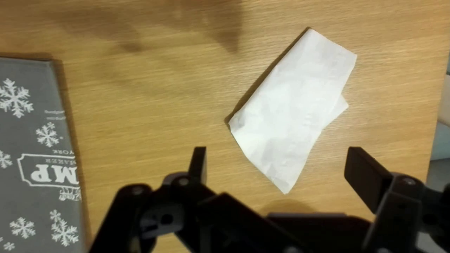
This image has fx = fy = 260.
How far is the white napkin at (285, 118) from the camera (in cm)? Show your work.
Physical span ≈ 16.9 cm
Opposite edges: (254, 164), (336, 44)
Span in the image = √((336 − 254)² + (164 − 44)²) = 145 px
Depth = focal length × physical span ÷ span in the image = 260 × 16.9 ÷ 145 = 30.3 cm
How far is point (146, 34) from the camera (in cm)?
26.0
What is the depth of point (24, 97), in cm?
25.9
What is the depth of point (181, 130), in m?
0.306
